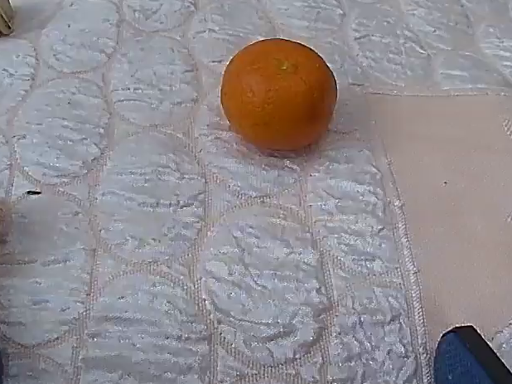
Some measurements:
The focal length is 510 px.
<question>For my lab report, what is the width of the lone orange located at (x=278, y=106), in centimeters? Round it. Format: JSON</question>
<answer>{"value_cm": 3}</answer>
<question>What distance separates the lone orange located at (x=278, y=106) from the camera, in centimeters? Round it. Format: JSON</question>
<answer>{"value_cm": 13}</answer>
